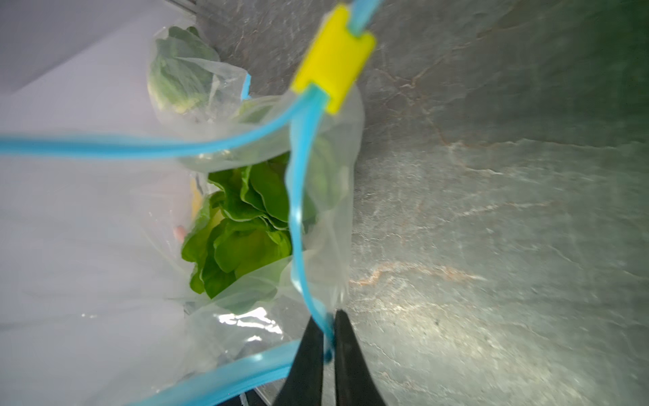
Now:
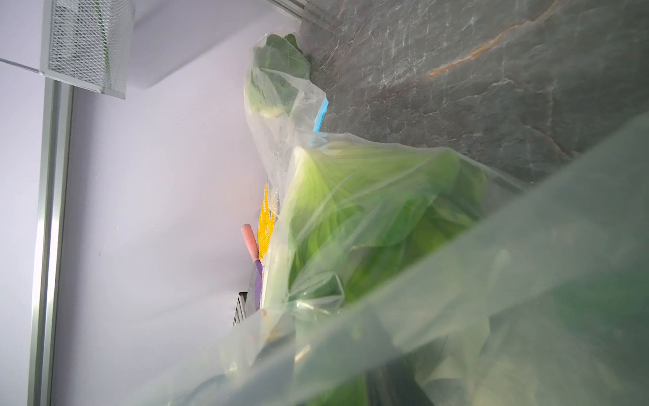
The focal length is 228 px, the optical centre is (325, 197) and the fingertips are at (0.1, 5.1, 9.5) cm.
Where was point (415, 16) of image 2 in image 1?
[303, 9]
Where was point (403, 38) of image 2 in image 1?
[298, 25]
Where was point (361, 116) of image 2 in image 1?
[278, 89]
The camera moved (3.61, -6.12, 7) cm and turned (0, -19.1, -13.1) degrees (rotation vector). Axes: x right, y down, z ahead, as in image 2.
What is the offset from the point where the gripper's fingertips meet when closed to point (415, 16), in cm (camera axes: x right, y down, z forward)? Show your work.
Same point in image 1: (303, 9)
Lens distortion: small, but non-square pixels can throw off triangulation
Depth ~ 21.4 cm
Right of the camera ~ 8.4 cm
Down from the camera ~ -15.9 cm
Offset = (right, down, depth) - fingertips = (8.4, -15.9, 21.4) - (0.1, 5.1, 9.5) = (8.3, -21.0, 11.9) cm
Between the fingers? no
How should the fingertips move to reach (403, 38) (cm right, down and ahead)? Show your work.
Same point in image 1: (298, 25)
Lens distortion: small, but non-square pixels can throw off triangulation
Depth ~ 22.4 cm
Right of the camera ~ 7.7 cm
Down from the camera ~ -14.6 cm
Offset = (right, down, depth) - fingertips = (7.7, -14.6, 22.4) - (0.1, 5.1, 9.5) = (7.6, -19.7, 12.9) cm
Between the fingers? no
